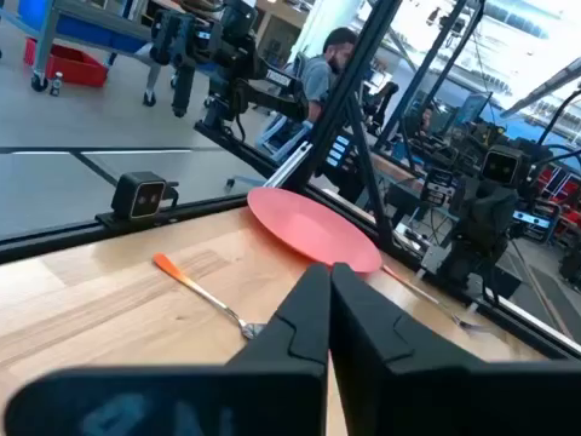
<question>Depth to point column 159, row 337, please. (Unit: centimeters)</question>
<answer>31.5 centimeters</answer>
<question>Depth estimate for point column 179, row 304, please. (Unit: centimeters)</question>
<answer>35.9 centimeters</answer>
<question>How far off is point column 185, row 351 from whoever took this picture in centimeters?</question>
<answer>31.6 centimeters</answer>
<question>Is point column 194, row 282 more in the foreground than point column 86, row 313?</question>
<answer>No</answer>
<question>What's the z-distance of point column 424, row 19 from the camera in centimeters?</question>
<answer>318.5 centimeters</answer>
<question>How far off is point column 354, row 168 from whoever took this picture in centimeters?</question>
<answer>84.5 centimeters</answer>
